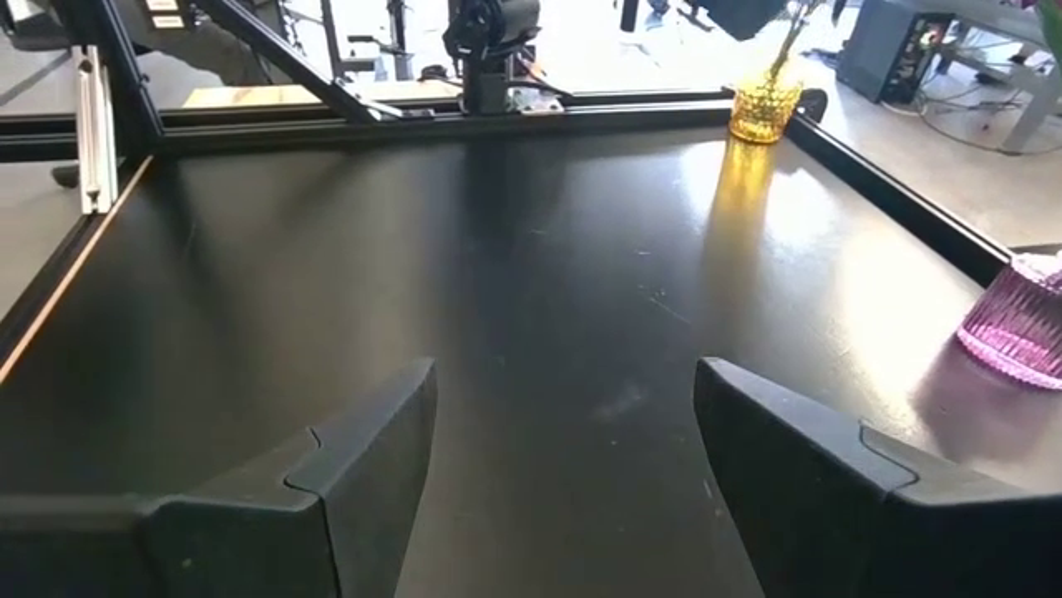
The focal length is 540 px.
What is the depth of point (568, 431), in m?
0.308
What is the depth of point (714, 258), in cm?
44.5
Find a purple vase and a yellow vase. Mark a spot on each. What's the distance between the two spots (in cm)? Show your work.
Purple vase: at (1008, 333), depth ~ 35.0 cm
Yellow vase: at (769, 92), depth ~ 59.3 cm
Gap across the image ~ 25.4 cm
Depth gap = 59.3 - 35.0 = 24.3 cm
Distance = sqrt(gap across the image**2 + depth gap**2) = sqrt(25.4**2 + 24.3**2) = 35.2 cm
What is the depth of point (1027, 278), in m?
0.332
